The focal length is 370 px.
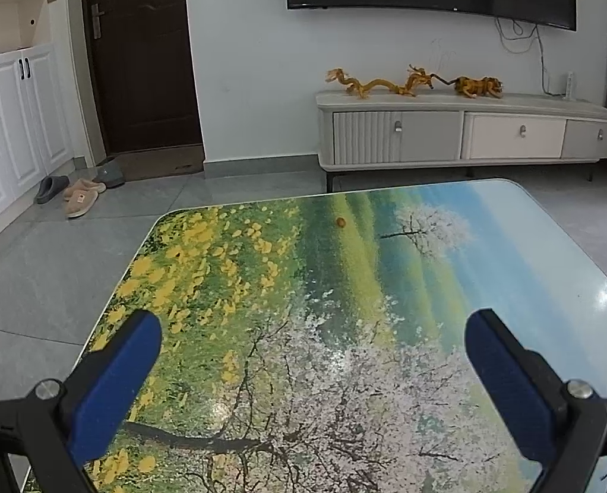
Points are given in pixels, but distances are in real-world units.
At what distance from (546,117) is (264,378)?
70.01 inches

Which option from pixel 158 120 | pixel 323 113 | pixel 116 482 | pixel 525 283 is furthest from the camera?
pixel 158 120

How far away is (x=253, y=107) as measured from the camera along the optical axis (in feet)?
5.539

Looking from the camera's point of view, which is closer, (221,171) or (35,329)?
(35,329)

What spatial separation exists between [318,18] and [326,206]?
4.341 feet

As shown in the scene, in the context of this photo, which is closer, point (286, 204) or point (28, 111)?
point (286, 204)

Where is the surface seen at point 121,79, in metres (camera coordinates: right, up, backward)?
(-1.299, 1.133, -2.142)

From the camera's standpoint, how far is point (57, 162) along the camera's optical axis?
2.028 metres

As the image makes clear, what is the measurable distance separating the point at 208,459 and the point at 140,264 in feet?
0.964

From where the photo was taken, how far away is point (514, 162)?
1.537 metres

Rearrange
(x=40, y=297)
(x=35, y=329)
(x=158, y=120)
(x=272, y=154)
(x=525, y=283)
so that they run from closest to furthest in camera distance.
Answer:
(x=525, y=283)
(x=35, y=329)
(x=40, y=297)
(x=272, y=154)
(x=158, y=120)

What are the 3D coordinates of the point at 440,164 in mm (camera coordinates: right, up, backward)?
(624, 362, -1548)

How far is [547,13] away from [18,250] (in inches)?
116.11

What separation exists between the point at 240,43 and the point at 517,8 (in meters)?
1.422

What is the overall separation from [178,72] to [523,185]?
219.9 cm

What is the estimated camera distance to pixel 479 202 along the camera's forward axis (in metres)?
0.519

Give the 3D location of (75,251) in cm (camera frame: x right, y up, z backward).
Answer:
(-98.2, -4.7, -135.3)

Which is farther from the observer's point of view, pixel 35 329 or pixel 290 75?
pixel 290 75

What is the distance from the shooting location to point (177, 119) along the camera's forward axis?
7.561 ft

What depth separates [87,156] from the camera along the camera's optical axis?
221.3cm

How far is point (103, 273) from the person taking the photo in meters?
1.223

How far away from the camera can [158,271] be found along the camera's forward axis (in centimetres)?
43.3

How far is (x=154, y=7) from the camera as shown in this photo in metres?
1.871
